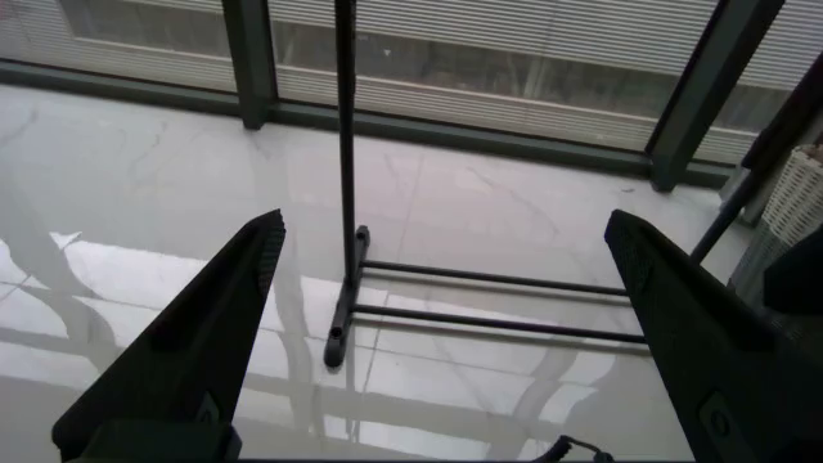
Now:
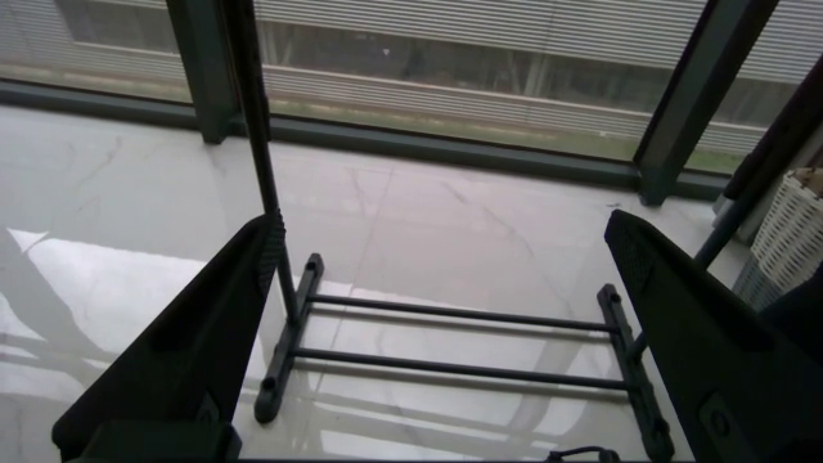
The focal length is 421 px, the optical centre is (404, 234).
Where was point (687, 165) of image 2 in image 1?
[695, 156]
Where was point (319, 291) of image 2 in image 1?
[370, 257]
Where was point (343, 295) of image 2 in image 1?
[392, 261]
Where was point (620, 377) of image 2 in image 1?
[641, 333]
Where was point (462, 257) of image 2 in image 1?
[493, 232]
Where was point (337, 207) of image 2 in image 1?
[375, 187]
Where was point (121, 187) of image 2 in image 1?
[174, 165]
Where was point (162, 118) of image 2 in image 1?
[204, 105]
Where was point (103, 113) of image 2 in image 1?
[147, 100]
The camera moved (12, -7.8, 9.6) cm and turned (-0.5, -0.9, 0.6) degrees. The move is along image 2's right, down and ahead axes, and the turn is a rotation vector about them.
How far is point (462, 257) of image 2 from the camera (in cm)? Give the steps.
Same point in image 1: (493, 232)
Lens distortion: small
With the camera's turn undone = (493, 232) rotated by (0.5, 0.9, -0.6) degrees = (500, 227)
Parallax in x = 500 - 462 = 38 px
Pixels from centre = 500 - 404 = 96 px
Depth = (focal length * move right - pixels from centre * move ahead) / parallax = (421 * 12 - 96 * 9.6) / 38 = (5052 - 921.6) / 38 = 4130.4 / 38 = 108.7 cm
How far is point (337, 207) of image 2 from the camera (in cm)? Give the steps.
Same point in image 1: (375, 187)
Lens distortion: small
With the camera's turn undone = (375, 187) rotated by (0.5, 0.9, -0.6) degrees = (381, 184)
Parallax in x = 381 - 337 = 44 px
Pixels from centre = 381 - 404 = -23 px
Depth = (focal length * move right - pixels from centre * move ahead) / parallax = (421 * 12 - (-23) * 9.6) / 44 = (5052 - (-220.8)) / 44 = 5272.8 / 44 = 119.8 cm
